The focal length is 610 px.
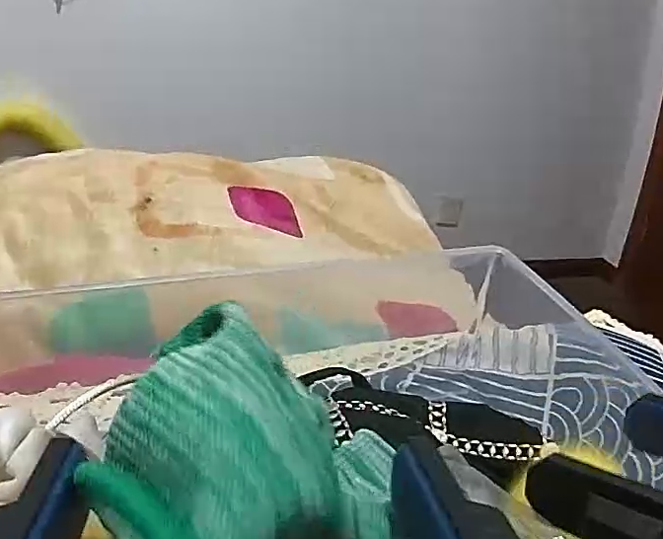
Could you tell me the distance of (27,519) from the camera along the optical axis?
79 millimetres

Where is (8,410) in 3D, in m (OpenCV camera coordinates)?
(-0.082, 0.036, 0.137)

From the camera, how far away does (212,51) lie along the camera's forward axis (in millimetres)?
1412

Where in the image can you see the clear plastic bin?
[519, 291]

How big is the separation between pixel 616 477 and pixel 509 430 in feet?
0.379

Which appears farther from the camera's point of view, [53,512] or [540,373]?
[540,373]

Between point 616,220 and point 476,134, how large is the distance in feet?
2.897

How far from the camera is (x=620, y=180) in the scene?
2.251m

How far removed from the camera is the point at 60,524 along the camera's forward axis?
0.284 feet

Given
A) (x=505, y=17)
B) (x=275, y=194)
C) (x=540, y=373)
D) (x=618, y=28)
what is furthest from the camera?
(x=618, y=28)

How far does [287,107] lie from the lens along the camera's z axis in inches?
61.35

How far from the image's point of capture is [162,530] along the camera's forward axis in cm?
9.4

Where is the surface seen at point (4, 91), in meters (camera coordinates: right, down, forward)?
(-0.750, -0.431, 1.231)

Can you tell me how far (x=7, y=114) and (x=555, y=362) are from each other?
4.475 feet

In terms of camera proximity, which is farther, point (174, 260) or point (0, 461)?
point (174, 260)

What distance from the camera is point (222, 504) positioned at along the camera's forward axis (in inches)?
3.96

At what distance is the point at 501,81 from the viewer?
5.919 feet

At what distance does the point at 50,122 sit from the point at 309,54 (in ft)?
2.217
